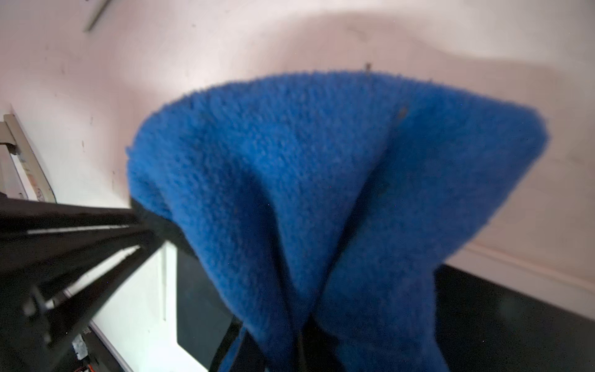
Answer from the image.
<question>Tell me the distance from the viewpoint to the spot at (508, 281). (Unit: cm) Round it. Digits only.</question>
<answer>6</answer>
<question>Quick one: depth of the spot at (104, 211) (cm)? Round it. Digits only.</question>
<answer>13</answer>
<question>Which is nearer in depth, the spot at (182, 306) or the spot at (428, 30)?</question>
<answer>spot at (428, 30)</answer>
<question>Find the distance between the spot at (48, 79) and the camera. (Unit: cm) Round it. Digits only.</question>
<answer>21</answer>
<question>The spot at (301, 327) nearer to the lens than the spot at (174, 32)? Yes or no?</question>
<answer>yes</answer>
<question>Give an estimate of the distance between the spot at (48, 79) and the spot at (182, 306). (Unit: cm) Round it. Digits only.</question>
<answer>25</answer>
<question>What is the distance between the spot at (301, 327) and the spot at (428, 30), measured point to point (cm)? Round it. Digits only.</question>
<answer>10</answer>
